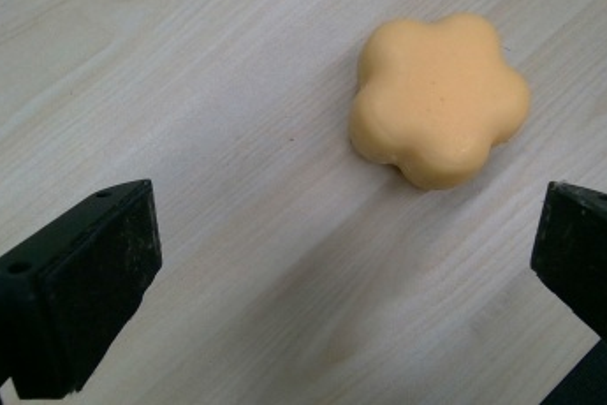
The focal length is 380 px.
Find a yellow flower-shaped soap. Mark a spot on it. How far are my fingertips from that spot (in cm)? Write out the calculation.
Where the fingertips would meet: pixel (354, 200), depth ≈ 11.2 cm
Yellow flower-shaped soap: pixel (442, 97), depth ≈ 13.1 cm
Ahead = object depth − fingertip depth = 13.1 − 11.2 = 1.9 cm
Right of the fingertips ≈ 3.2 cm
Down from the fingertips ≈ -3.5 cm
Distance = √(ahead² + right² + down²) = √(1.9² + 3.2² + (-3.5)²) = 5.1 cm
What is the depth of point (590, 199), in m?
0.077
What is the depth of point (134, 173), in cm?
15.6
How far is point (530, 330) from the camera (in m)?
0.156
